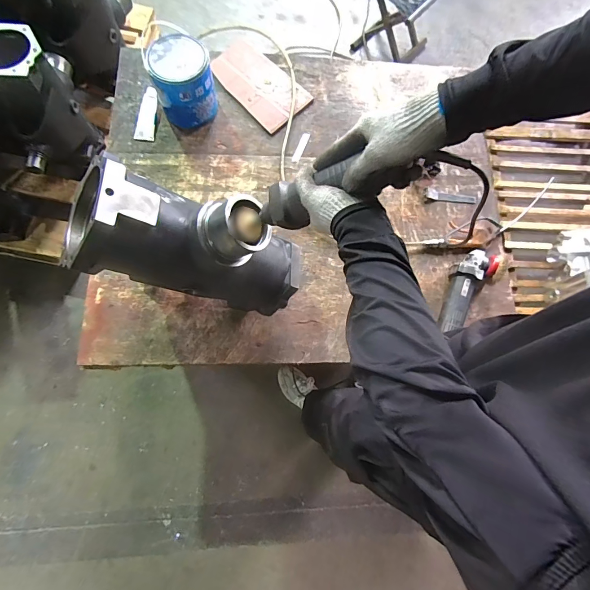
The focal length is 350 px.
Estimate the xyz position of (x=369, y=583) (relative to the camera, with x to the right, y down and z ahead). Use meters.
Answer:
(0.236, 0.916, 1.122)

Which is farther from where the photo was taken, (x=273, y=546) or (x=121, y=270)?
(x=273, y=546)

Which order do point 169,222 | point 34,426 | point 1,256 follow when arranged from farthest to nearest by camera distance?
point 1,256, point 34,426, point 169,222

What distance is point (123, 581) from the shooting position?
3.417ft

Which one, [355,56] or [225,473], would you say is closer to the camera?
[225,473]

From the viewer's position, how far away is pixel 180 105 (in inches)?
36.03

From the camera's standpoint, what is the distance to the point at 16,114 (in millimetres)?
1011

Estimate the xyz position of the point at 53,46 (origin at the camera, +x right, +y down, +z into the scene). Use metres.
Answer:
(-0.790, -0.812, 1.159)

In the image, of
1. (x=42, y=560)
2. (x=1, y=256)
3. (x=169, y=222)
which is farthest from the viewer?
(x=1, y=256)

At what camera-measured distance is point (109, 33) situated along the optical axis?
1.24 metres

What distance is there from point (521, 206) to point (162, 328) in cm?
140.6

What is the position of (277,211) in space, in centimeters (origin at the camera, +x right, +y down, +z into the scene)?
(-2.5, -11.9, 50.6)

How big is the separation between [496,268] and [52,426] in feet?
4.60

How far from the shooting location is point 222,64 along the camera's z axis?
1022mm

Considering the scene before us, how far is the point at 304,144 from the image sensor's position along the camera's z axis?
993 millimetres

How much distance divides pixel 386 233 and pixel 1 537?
1.38m

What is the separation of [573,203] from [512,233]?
302mm

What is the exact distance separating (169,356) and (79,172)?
978 mm

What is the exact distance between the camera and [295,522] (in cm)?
116.5

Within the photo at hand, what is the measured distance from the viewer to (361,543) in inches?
45.52

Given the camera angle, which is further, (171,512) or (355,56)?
(355,56)

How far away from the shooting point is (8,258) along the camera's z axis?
127.8cm

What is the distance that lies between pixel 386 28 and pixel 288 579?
86.21 inches
